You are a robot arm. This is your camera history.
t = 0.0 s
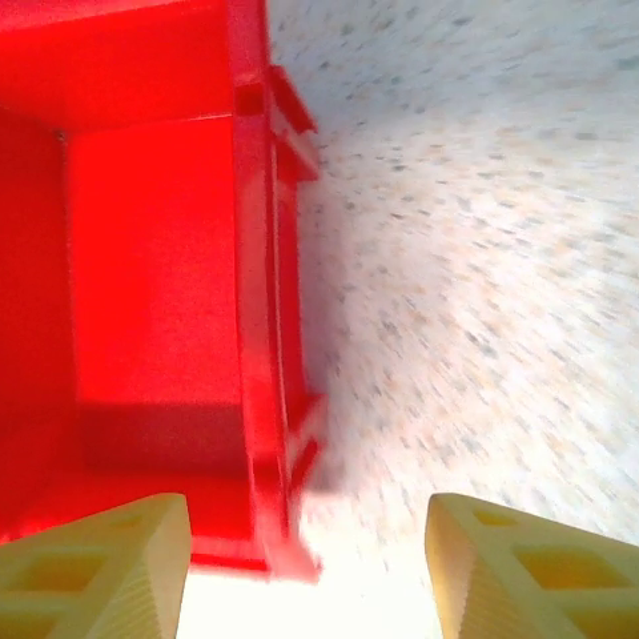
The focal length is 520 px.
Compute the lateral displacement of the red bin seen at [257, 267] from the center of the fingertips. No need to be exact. 1 cm left to line up with the red bin seen at [257, 267].
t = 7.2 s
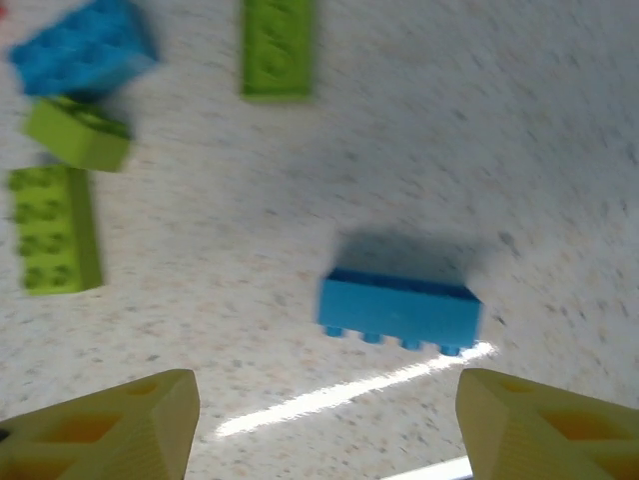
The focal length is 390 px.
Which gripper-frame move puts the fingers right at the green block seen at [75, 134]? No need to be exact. You'd move 11 cm left, 4 cm up and 10 cm forward.
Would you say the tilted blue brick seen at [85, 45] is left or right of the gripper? Pretty sure it's left.
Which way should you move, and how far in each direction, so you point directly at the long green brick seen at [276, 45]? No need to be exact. Move the gripper 2 cm left and 7 cm up.
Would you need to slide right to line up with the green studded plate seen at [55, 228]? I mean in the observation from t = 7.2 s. No.
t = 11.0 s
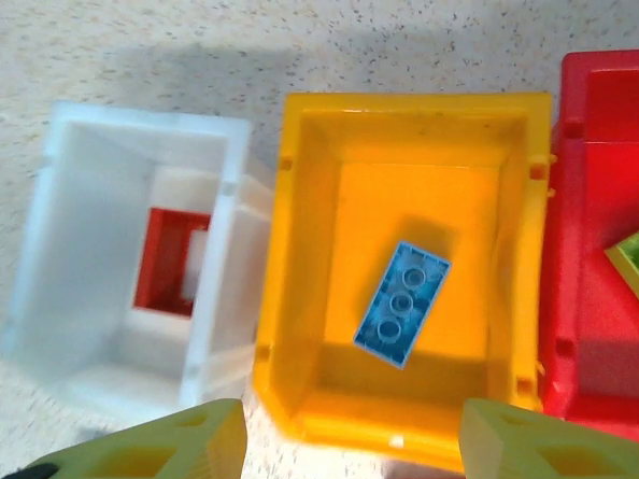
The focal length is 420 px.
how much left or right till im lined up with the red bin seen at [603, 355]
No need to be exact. 14 cm right, roughly.
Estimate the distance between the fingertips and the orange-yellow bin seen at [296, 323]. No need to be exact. 13 cm, roughly.
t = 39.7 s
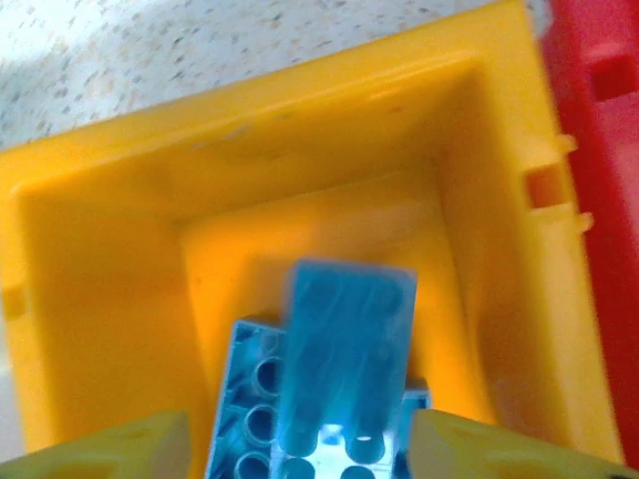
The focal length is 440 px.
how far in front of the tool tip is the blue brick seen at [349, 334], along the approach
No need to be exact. Estimated 3 cm.
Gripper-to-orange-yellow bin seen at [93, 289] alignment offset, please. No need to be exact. The offset is 6 cm left and 1 cm up.
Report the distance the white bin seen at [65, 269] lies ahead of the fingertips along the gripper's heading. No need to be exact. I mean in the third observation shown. Close to 15 cm.
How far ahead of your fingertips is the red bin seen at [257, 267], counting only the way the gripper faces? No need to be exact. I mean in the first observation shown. About 5 cm, forward only.
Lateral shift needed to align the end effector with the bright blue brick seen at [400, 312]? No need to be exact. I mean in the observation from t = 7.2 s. Maybe 3 cm right.
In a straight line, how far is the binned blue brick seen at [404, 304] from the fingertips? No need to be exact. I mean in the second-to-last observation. Roughly 15 cm.
